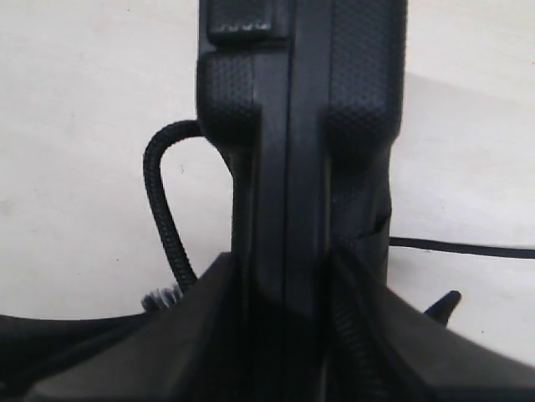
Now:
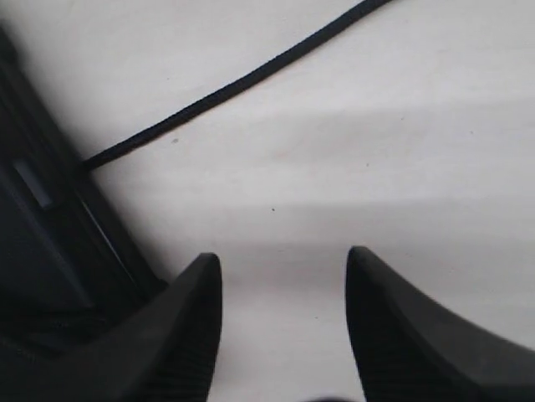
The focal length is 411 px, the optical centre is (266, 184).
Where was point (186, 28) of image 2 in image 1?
[476, 184]
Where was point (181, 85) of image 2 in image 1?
[455, 219]
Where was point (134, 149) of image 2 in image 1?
[397, 247]
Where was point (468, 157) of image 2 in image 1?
out of view
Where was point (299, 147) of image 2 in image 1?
[527, 301]
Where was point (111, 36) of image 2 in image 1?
[416, 165]
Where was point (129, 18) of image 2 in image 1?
[435, 160]
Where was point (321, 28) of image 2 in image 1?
out of view
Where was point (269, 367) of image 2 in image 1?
out of view
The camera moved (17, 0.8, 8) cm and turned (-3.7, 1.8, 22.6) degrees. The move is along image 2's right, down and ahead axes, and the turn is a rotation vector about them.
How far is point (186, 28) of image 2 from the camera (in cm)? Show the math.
Match in image 1: (476, 184)
Lens distortion: small
Corrected for the turn = (476, 184) rotated by (3.7, -1.8, -22.6) degrees = (441, 81)
Disparity in x = 441 - 186 = 255 px
Pixels from centre = 441 - 266 = 175 px
Depth = (focal length × move right - pixels from centre × move ahead) / disparity = (411 × 17 - 175 × 8) / 255 = (6987 - 1400) / 255 = 5587 / 255 = 21.9 cm
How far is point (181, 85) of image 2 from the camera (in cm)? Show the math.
Match in image 1: (455, 219)
Lens distortion: small
Corrected for the turn = (455, 219) rotated by (3.7, -1.8, -22.6) degrees = (434, 121)
Disparity in x = 434 - 181 = 253 px
Pixels from centre = 434 - 266 = 168 px
Depth = (focal length × move right - pixels from centre × move ahead) / disparity = (411 × 17 - 168 × 8) / 253 = (6987 - 1344) / 253 = 5643 / 253 = 22.3 cm
